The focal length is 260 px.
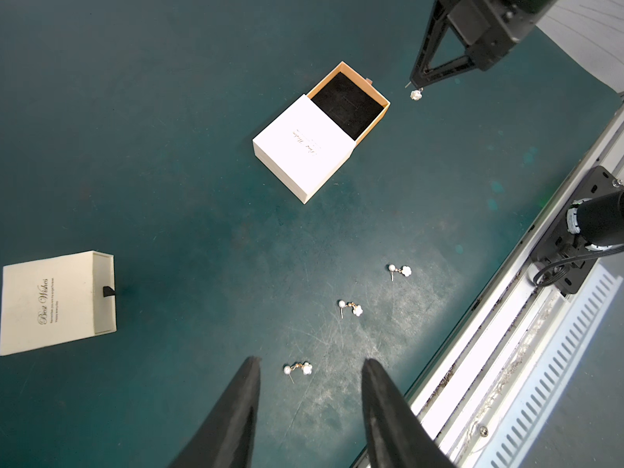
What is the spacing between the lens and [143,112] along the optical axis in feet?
1.11

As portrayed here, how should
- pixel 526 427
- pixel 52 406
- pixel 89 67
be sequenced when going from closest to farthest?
pixel 52 406, pixel 526 427, pixel 89 67

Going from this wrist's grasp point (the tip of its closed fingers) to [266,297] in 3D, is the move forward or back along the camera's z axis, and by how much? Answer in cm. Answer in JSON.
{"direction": "forward", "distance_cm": 21.3}

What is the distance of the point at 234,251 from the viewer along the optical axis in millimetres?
316

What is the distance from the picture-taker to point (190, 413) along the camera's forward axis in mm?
278

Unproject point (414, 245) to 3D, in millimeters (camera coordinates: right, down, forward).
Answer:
(133, 14, 344)

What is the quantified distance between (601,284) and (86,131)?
704 millimetres

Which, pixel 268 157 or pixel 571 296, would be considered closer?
pixel 268 157

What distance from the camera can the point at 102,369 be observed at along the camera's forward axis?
0.907 feet

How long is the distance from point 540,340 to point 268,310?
344 mm

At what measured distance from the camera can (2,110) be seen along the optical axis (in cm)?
31.7

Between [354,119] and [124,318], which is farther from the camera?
[354,119]

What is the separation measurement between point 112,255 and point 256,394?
0.960ft

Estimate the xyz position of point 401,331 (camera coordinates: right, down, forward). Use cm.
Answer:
(10.8, 11.0, 31.9)

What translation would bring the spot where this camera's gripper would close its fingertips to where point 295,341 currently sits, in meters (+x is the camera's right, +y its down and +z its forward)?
(-0.019, 0.067, 0.207)

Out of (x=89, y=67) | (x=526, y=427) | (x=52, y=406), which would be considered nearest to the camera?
(x=52, y=406)

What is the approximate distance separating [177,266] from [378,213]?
0.833 feet

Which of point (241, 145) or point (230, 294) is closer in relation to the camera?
point (230, 294)

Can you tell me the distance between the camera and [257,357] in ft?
0.97

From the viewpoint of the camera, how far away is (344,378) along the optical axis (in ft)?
0.99

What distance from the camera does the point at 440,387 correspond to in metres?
0.31

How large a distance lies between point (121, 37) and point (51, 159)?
183mm

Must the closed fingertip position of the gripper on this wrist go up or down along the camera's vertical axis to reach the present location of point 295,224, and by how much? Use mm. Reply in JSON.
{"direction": "up", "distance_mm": 59}

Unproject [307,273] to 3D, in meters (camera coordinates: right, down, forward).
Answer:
(-0.006, 0.044, 0.321)

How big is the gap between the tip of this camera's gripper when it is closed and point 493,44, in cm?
22.8

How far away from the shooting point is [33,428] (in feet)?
0.85

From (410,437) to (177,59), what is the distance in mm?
454
